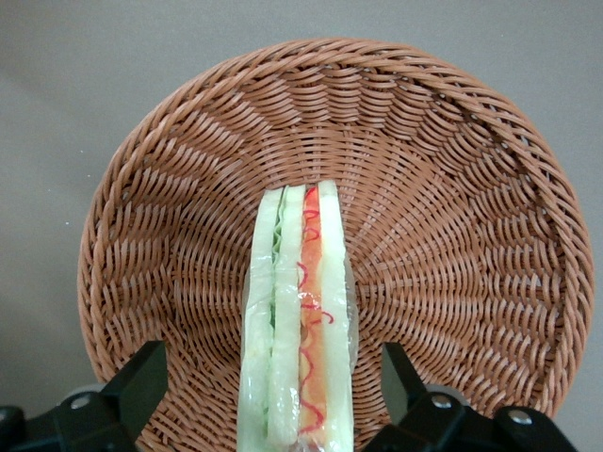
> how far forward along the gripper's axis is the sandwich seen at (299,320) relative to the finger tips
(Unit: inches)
0.4
